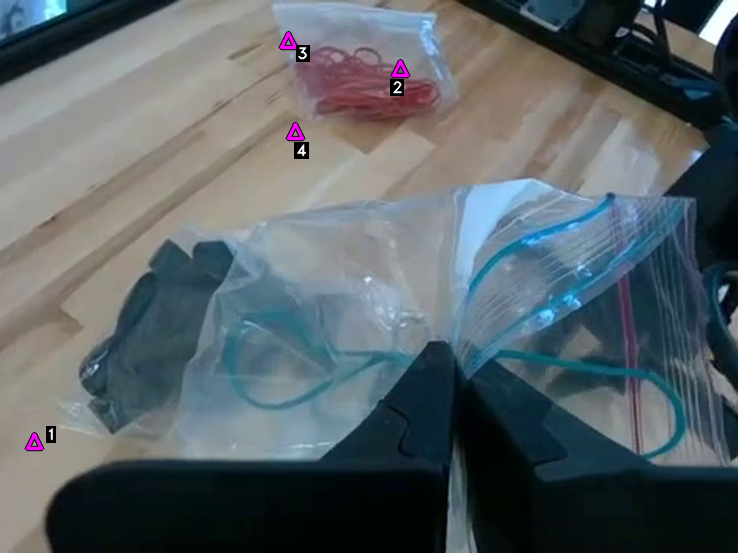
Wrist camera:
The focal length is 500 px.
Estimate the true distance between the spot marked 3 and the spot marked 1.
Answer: Approx. 409 mm.
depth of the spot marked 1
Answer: Approx. 285 mm.
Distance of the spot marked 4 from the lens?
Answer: Approx. 438 mm.
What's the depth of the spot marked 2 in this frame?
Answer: Approx. 465 mm.
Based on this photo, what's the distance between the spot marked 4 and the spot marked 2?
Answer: Approx. 118 mm.
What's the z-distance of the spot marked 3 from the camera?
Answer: Approx. 502 mm.
